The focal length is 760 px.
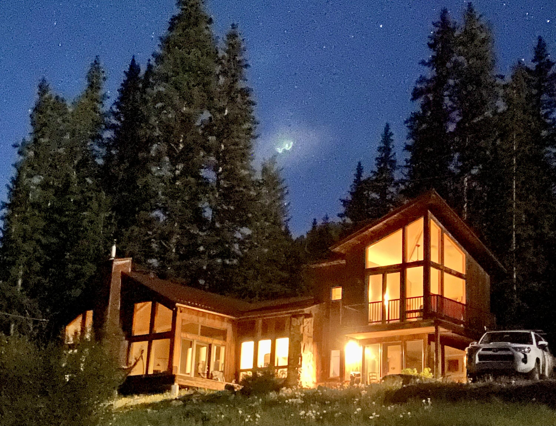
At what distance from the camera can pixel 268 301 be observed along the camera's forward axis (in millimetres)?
35531

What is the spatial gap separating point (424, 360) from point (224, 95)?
29.4 metres

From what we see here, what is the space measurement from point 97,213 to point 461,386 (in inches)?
1204

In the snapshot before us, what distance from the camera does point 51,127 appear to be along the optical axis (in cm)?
5181

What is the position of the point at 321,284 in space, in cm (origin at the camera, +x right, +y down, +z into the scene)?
(183, 298, 3170)

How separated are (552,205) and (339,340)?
1715 cm

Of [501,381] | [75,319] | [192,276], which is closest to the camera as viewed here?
[501,381]

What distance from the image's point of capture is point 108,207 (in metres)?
47.7

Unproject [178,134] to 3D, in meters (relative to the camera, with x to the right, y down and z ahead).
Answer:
(-6.57, -5.15, 49.97)

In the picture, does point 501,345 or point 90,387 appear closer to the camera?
point 90,387

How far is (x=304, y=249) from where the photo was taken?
5444 centimetres

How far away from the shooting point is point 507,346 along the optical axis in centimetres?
2388

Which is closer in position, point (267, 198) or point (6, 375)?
point (6, 375)

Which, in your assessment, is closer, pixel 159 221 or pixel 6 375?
pixel 6 375

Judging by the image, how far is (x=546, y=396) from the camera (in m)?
18.9

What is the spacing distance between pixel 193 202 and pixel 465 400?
31.3 m

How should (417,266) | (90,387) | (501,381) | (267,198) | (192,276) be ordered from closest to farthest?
(90,387) < (501,381) < (417,266) < (192,276) < (267,198)

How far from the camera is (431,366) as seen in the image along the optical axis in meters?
27.5

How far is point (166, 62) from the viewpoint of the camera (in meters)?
51.8

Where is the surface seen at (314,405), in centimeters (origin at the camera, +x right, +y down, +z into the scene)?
(94, 503, 1981)

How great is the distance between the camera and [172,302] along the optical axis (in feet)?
98.8

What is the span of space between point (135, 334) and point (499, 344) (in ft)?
50.7

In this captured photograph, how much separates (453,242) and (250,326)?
9363 mm
